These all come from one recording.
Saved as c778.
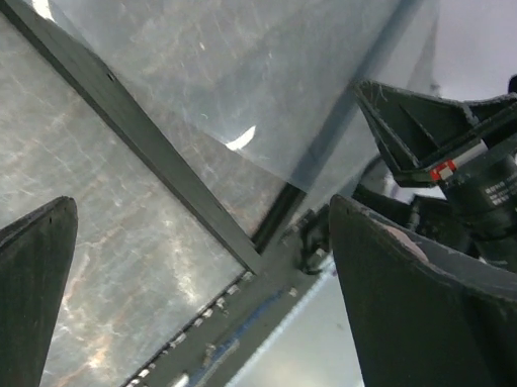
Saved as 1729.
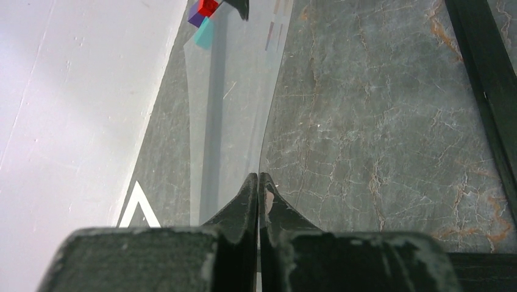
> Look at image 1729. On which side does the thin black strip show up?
right
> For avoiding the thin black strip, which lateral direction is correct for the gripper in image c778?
right
